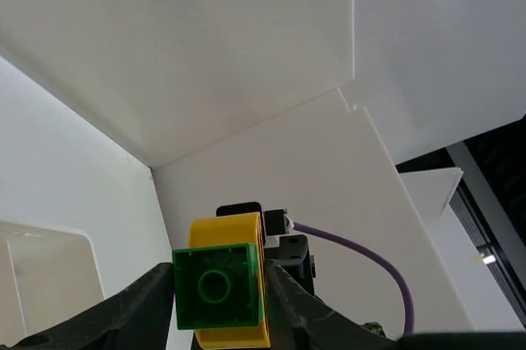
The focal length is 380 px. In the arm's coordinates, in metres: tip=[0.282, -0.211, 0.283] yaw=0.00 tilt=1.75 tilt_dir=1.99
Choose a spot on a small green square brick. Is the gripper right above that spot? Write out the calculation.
Small green square brick: pixel (216, 286)
Going straight down, the gripper lands at: (224, 271)
Error right in the image ≈ 0.001 m
Error up in the image ≈ -0.008 m
Image right, in the arm's axes = (cos(yaw), sin(yaw)) = (cos(0.00), sin(0.00)) = (1.000, 0.000)
Image up, in the arm's axes = (-sin(yaw), cos(yaw)) = (0.000, 1.000)
Move = error right × image right + error up × image up = 0.001 × (1.000, 0.000) + (-0.008) × (0.000, 1.000) = (0.001, -0.008) m
New position = tip + move = (0.282, -0.211) + (0.001, -0.008) = (0.283, -0.219) m
Distance to move = √(0.001² + (-0.008)²) = 0.008 m
Lined up (within 0.02 m)? 0.008 < 0.02, so yes
